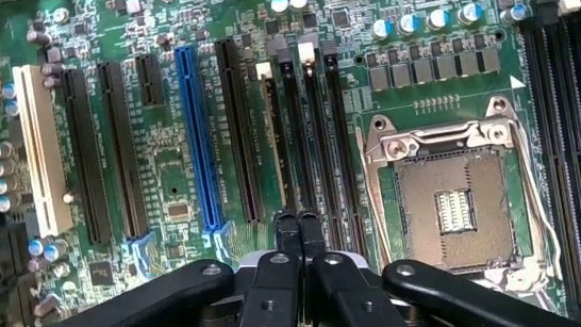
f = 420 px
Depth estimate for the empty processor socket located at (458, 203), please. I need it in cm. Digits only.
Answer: 19.8
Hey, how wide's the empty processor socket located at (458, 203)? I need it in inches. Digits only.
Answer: 1.9
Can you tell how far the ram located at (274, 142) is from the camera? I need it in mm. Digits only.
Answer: 205
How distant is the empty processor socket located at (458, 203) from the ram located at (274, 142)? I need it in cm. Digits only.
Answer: 9.3
